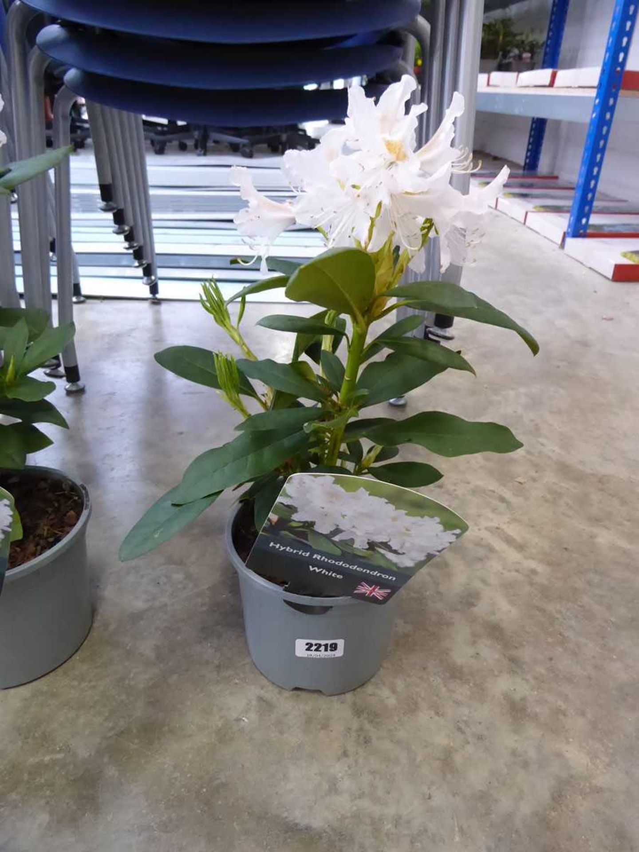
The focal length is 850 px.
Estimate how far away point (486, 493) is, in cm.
116.1
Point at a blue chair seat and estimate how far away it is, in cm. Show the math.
Location: (209, 60)
Edge pixels: (40, 47), (400, 57)
Apparent size = sqrt((400 - 40)**2 + (57 - 47)**2) = 360 px
Actual size ~ 38.9 cm
Distance from the camera = focal length * actual size / apparent size = 850 * 38.9 / 360 = 91.8 cm
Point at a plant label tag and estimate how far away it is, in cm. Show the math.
Location: (350, 536)
Edge pixels: (255, 543), (466, 529)
Apparent size = sqrt((466 - 255)**2 + (543 - 529)**2) = 211 px
Actual size ~ 17.9 cm
Distance from the camera = focal length * actual size / apparent size = 850 * 17.9 / 211 = 72.1 cm
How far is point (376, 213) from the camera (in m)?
0.63
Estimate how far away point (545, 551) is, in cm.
105.6
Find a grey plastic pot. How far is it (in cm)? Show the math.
Location: (313, 628)
Edge pixels: (243, 599), (379, 665)
Apparent size = sqrt((379 - 243)**2 + (665 - 599)**2) = 151 px
Actual size ~ 14.9 cm
Distance from the camera = focal length * actual size / apparent size = 850 * 14.9 / 151 = 83.9 cm
